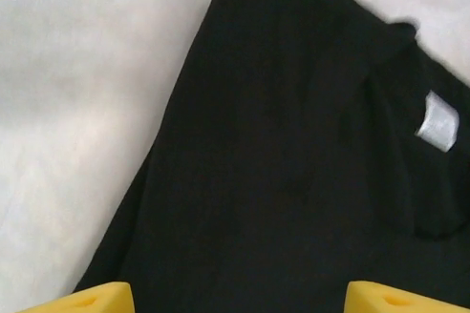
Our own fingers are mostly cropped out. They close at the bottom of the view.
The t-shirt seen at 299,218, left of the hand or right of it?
Confirmed: right.

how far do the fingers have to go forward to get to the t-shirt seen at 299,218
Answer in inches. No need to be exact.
Roughly 4 inches ahead of the tips.

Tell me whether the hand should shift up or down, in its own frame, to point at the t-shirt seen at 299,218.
It's down.

